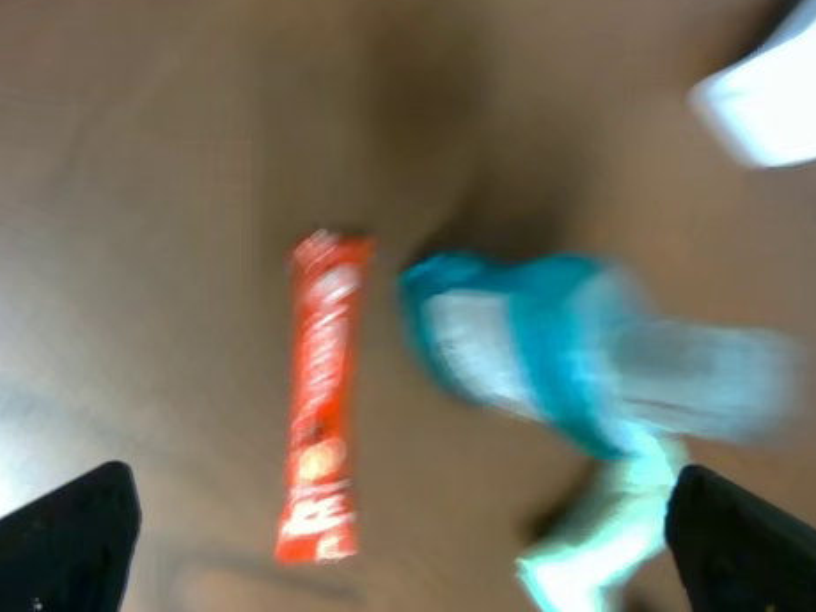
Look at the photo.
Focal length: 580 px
Does aligning the hand with the long red snack wrapper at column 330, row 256 involve moving right? Reply YES or NO. Answer: NO
How much farther forward along the gripper's pointing direction is the long red snack wrapper than the fingertips? (in centimeters) A rough figure will do. Number only. Answer: 19
